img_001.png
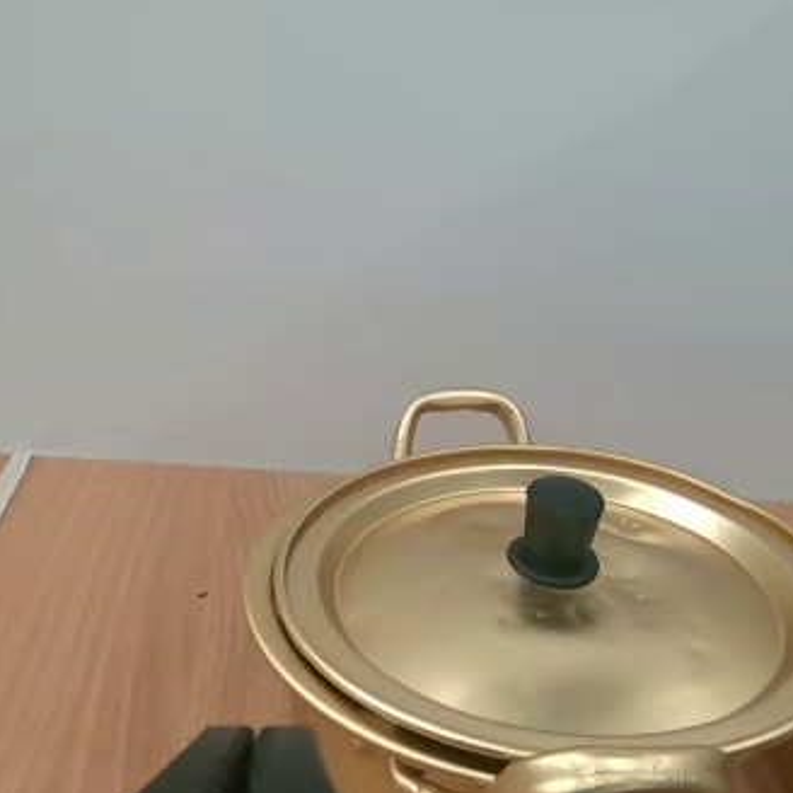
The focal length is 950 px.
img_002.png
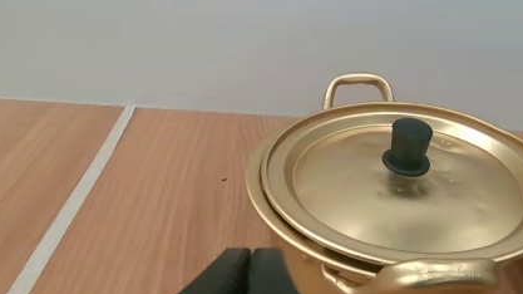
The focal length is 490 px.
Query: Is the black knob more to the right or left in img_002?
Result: right
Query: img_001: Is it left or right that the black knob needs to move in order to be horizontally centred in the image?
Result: left
